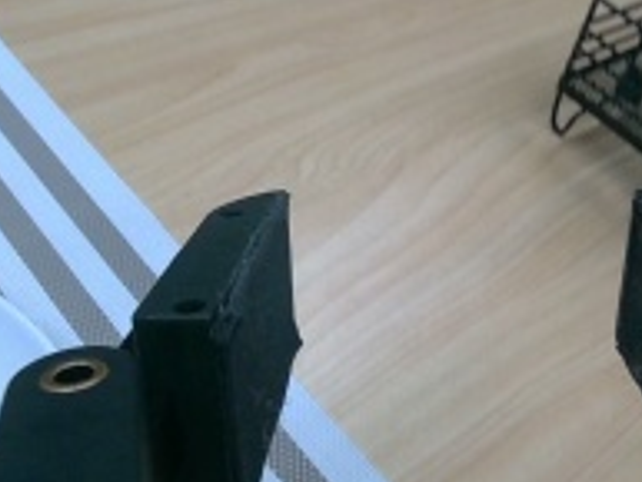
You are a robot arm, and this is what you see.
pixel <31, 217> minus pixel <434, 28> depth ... -5in.
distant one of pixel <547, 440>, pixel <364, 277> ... Pixel <364, 277>.
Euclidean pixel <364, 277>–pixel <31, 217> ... 5in.
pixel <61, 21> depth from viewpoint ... 15in.
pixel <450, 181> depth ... 13in.
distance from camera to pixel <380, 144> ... 13in.
